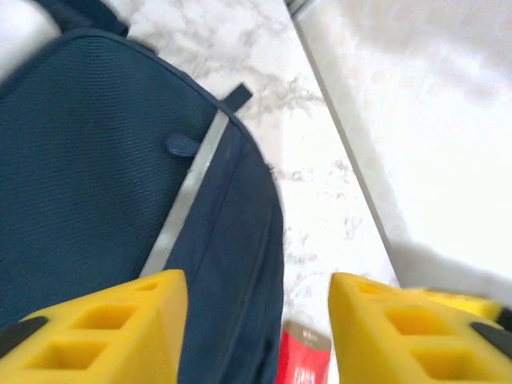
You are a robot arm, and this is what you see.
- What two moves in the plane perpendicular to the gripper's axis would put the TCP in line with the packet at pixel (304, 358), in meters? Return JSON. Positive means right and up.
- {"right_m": 0.052, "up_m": -0.266}
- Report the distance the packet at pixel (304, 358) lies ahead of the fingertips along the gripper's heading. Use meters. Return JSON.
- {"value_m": 0.145}
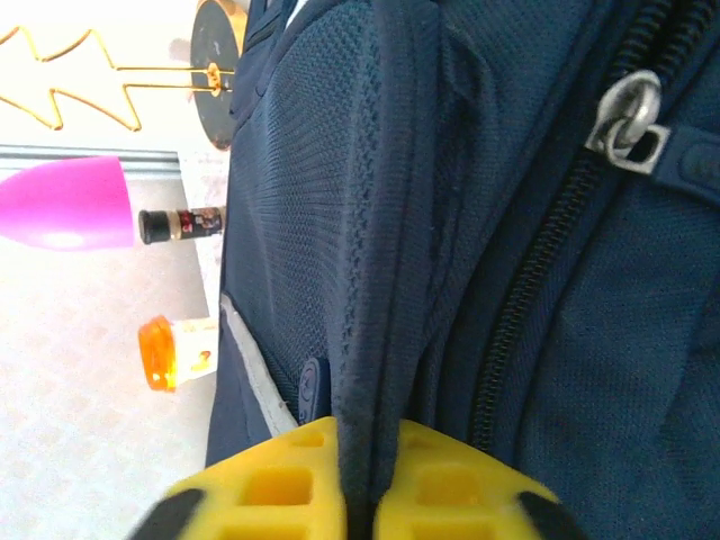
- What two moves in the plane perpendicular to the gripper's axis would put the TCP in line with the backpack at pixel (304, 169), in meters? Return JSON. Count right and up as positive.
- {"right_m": -0.014, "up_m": 0.050}
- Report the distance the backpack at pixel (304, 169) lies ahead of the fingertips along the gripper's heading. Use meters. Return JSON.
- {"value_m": 0.037}
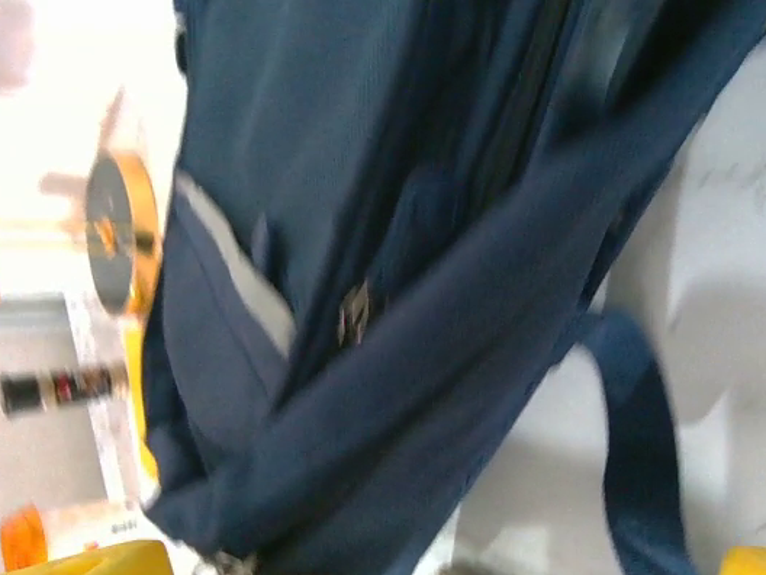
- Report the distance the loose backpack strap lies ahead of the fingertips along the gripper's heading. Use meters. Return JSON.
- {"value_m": 0.082}
